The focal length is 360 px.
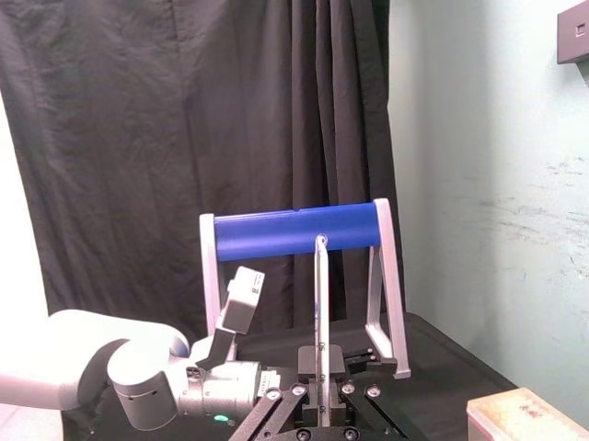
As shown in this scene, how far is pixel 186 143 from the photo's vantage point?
4.045ft

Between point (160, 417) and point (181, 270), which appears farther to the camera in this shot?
point (181, 270)

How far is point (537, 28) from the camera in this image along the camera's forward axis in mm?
718

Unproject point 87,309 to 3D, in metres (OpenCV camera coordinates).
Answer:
(-0.792, 0.313, 1.354)

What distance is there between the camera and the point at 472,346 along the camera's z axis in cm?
106.9

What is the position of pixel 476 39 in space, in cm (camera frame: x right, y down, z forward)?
(43.9, -46.1, 88.5)

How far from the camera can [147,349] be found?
0.38m

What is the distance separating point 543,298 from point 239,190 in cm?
90.4

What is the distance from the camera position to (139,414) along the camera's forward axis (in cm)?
35.5

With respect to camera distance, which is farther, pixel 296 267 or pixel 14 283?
pixel 14 283

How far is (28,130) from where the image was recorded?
1283mm

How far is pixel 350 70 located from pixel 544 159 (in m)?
0.47

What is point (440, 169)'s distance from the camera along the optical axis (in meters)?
1.10

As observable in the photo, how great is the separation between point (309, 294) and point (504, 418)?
732mm

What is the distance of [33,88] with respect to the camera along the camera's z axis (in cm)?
128.2

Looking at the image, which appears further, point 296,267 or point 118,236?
point 118,236

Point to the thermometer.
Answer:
(319, 294)

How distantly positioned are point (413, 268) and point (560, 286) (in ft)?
2.04
